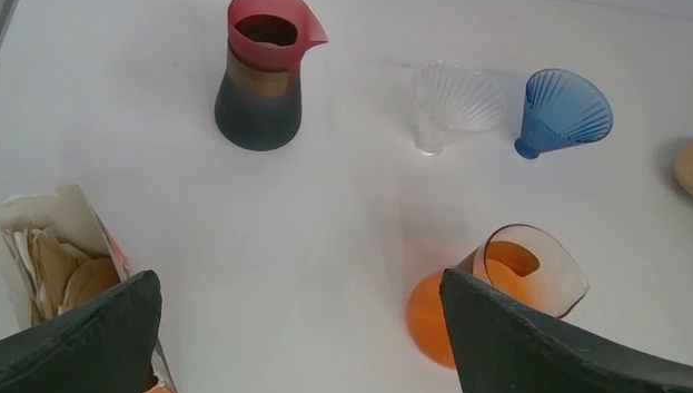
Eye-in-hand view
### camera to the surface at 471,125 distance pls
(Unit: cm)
About 52.8 cm

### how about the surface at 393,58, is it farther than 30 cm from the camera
Yep

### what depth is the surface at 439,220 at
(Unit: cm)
About 49.5 cm

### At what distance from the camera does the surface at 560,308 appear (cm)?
About 34.8 cm

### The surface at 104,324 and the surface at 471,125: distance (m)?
About 0.478 m

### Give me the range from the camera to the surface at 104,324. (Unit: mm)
About 100 mm

